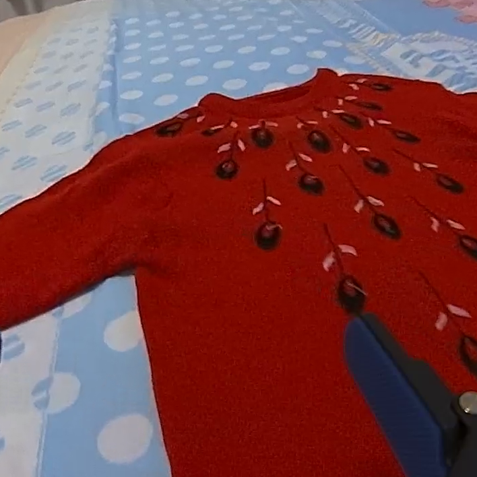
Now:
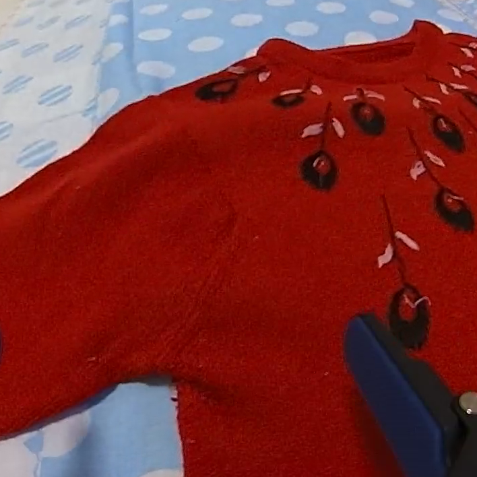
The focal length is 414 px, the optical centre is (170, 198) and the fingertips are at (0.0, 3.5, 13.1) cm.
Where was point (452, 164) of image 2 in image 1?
[317, 159]
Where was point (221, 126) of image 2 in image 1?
[169, 149]
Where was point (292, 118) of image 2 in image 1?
[213, 141]
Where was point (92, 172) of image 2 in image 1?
[91, 178]
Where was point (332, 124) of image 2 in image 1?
[237, 144]
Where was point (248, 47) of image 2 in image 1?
[194, 100]
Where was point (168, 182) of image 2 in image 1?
[135, 180]
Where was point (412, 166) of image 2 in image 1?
[287, 163]
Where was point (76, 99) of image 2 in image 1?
[78, 140]
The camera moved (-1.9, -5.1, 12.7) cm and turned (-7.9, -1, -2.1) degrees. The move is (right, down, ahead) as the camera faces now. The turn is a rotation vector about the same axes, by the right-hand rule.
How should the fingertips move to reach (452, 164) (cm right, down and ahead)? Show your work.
Match in image 1: (317, 159)
Lens distortion: too large to triangulate
Estimated depth ≈ 16.4 cm
Right of the camera ≈ 13.5 cm
Down from the camera ≈ -1.7 cm
From the fingertips = (right, down, depth) − fingertips = (13.5, -1.7, 16.4) − (0.0, 3.5, 13.1) = (13.5, -5.2, 3.3) cm
If I closed now, would that point be between the fingertips? no
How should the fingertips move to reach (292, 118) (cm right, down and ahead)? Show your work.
Match in image 1: (213, 141)
Lens distortion: too large to triangulate
Estimated depth ≈ 20.2 cm
Right of the camera ≈ 6.2 cm
Down from the camera ≈ -4.1 cm
From the fingertips = (right, down, depth) − fingertips = (6.2, -4.1, 20.2) − (0.0, 3.5, 13.1) = (6.2, -7.6, 7.1) cm
If I closed now, would that point be between the fingertips? no
